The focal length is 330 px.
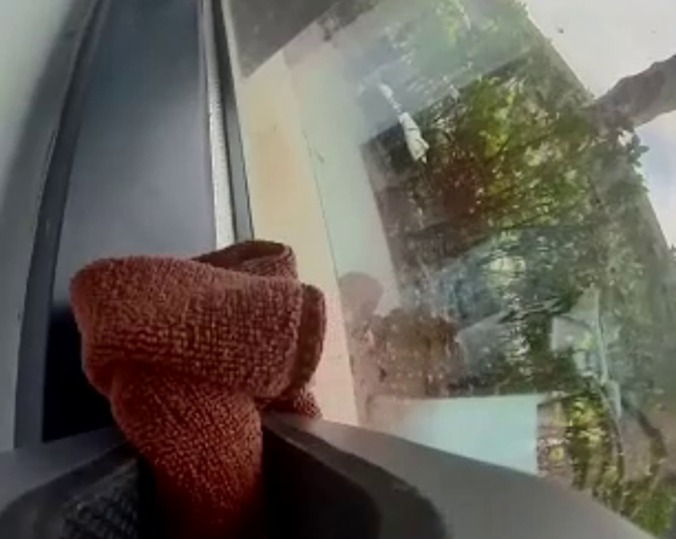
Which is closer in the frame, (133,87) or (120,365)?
(120,365)

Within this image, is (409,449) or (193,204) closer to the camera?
(409,449)

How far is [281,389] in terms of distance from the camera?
0.09 metres

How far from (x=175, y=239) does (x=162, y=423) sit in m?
0.07

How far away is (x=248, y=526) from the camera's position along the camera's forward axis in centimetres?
7.7

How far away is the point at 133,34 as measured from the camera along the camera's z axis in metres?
0.13

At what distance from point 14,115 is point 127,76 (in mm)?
65

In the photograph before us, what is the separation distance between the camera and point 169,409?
0.223ft

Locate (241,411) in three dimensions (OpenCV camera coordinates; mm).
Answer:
(-22, 36, 77)

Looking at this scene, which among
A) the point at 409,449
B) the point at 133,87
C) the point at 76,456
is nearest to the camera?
the point at 76,456

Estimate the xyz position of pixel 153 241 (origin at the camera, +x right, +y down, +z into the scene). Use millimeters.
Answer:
(-67, -10, 110)

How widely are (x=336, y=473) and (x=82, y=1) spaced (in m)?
0.32

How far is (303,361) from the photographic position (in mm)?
87

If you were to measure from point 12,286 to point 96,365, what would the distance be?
79 millimetres

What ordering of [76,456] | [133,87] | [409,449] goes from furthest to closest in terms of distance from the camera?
[133,87], [409,449], [76,456]

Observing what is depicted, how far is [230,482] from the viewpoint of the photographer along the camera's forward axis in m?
0.07

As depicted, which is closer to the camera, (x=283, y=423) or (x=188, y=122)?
(x=283, y=423)

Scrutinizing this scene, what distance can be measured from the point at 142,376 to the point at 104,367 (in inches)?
0.41

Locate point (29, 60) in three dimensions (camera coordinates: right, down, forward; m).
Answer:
(-0.166, -0.122, 0.114)

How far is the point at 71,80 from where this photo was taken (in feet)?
0.43

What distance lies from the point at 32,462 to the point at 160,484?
0.03 m

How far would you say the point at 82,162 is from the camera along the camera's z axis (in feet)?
0.31

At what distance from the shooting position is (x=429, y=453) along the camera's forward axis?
0.254 ft
